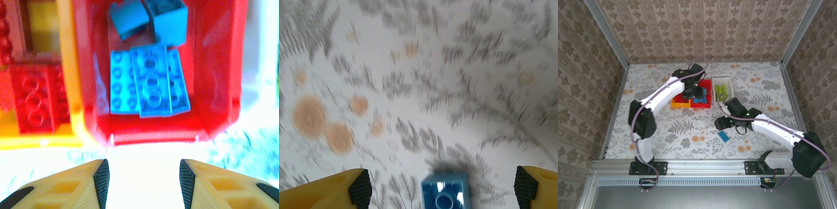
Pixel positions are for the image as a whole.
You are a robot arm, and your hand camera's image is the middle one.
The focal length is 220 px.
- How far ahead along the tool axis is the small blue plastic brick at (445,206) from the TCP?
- Roughly 1.5 in ahead of the tips.
